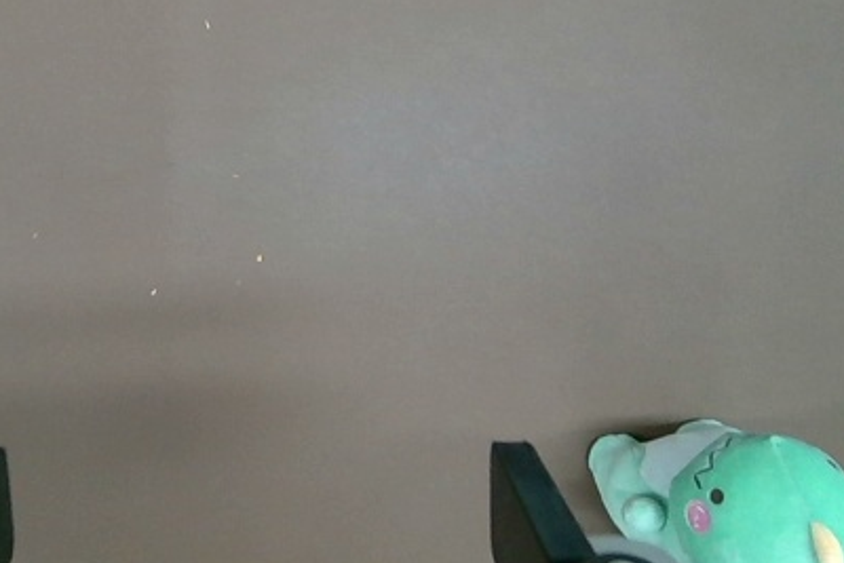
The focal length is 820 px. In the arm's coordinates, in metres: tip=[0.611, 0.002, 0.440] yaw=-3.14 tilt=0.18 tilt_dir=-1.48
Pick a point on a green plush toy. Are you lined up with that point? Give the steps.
Green plush toy: pixel (752, 513)
Where the gripper would land: (295, 285)
Offset right in the image ≈ 0.246 m
Offset up in the image ≈ -0.111 m
Image right, in the arm's axes = (cos(yaw), sin(yaw)) = (cos(-3.14), sin(-3.14)) = (-1.000, -0.002)
Image up, in the arm's axes = (-sin(yaw), cos(yaw)) = (0.002, -1.000)
Move = offset right × image right + offset up × image up = 0.246 × (-1.000, -0.002) + (-0.111) × (0.002, -1.000) = (-0.246, 0.111) m
New position = tip + move = (0.611, 0.002) + (-0.246, 0.111) = (0.365, 0.113) m
Distance to move = √((-0.246)² + 0.111²) = 0.270 m
Lined up (within 0.02 m)? 0.270 ≥ 0.02, so no
